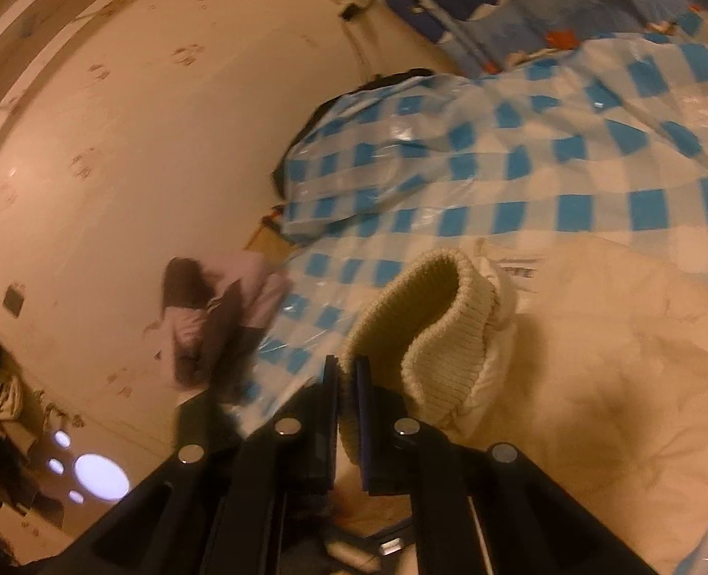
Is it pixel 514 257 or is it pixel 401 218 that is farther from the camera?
pixel 401 218

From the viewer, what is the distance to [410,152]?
593mm

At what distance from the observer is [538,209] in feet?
1.275

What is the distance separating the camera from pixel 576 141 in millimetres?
348

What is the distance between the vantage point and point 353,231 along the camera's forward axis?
72.2 centimetres

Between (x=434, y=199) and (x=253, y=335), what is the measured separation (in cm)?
47.8

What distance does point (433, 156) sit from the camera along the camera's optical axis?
0.573 metres

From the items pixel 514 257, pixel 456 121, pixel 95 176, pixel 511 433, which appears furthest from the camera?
pixel 95 176

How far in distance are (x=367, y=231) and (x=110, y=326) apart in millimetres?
847

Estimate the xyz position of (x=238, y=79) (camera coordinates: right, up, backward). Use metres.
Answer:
(-0.395, 0.722, -0.853)

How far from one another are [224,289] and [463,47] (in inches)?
33.73

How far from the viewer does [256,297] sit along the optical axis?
2.207 feet

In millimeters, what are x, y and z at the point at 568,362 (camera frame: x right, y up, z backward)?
(208, -71, -243)

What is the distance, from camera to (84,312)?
717 mm

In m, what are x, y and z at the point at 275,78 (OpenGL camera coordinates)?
(-0.274, 0.747, -0.910)

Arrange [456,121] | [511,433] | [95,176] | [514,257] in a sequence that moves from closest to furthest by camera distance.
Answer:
[511,433] < [514,257] < [456,121] < [95,176]

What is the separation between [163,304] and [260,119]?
680 mm

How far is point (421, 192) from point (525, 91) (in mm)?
297

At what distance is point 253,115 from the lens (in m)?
0.901

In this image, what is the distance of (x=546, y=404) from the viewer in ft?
0.780

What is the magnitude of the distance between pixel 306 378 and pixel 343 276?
0.239 metres

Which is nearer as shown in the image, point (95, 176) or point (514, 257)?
point (514, 257)
